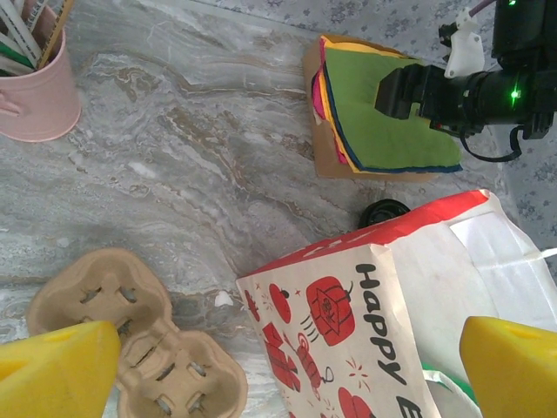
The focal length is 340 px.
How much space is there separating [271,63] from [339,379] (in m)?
0.449

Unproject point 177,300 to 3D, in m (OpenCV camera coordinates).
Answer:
(-0.117, 0.101, 0.380)

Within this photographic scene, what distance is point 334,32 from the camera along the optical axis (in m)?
0.612

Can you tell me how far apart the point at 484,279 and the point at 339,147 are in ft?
0.802

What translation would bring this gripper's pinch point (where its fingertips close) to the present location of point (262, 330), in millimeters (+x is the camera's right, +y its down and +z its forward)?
(-24, 99, 284)

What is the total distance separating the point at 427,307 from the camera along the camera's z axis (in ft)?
1.062

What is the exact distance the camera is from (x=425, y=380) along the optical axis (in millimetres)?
168

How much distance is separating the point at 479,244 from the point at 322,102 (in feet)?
0.990

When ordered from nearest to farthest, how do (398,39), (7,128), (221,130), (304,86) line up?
(7,128), (221,130), (304,86), (398,39)

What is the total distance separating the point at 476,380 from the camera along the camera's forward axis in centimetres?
8.7

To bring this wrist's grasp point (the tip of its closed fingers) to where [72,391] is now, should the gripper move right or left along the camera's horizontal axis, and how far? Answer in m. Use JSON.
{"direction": "left", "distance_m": 0.048}

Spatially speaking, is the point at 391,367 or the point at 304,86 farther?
the point at 304,86

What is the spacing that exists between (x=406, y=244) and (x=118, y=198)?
311mm

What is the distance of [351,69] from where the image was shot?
20.00 inches

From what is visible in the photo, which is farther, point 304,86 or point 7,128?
point 304,86

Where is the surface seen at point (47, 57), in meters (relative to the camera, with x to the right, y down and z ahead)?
(-0.214, -0.139, 0.307)

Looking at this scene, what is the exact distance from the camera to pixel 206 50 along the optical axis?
0.484 metres

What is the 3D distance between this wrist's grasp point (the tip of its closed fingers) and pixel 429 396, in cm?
11.9

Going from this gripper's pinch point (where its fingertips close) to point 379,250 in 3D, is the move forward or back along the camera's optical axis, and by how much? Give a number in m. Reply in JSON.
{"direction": "forward", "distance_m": 0.090}

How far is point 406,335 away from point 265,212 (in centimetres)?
29.6

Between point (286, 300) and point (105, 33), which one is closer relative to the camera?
point (286, 300)

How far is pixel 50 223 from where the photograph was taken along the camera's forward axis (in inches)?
13.83

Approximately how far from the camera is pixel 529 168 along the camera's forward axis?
717 millimetres

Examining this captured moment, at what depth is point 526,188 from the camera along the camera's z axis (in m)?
0.721

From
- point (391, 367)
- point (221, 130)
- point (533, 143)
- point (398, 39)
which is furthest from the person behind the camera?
point (533, 143)

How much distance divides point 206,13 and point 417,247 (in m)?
0.445

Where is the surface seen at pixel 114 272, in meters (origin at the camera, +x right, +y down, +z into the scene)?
(-0.171, 0.064, 0.345)
